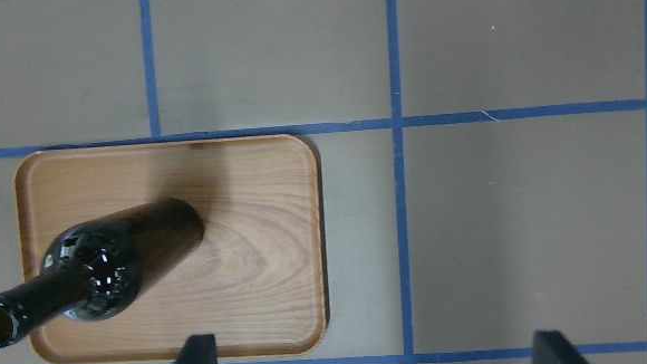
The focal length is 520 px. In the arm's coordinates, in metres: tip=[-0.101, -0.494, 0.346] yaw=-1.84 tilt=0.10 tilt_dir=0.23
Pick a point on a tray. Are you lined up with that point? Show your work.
Tray: pixel (250, 287)
Spot straight below the gripper: (364, 210)
Offset right in the image ≈ -0.118 m
Offset up in the image ≈ -0.077 m
Image right, in the arm's axes = (cos(yaw), sin(yaw)) = (cos(-1.84), sin(-1.84)) = (-0.266, -0.964)
Image up, in the arm's axes = (-sin(yaw), cos(yaw)) = (0.964, -0.266)
Move = offset right × image right + offset up × image up = -0.118 × (-0.266, -0.964) + (-0.077) × (0.964, -0.266) = (-0.043, 0.134) m
Target = tip + move = (-0.101, -0.494) + (-0.043, 0.134) = (-0.144, -0.360) m
Length of the move = √((-0.043)² + 0.134²) = 0.141 m
Lined up (within 0.02 m)? 0.141 ≥ 0.02, so no
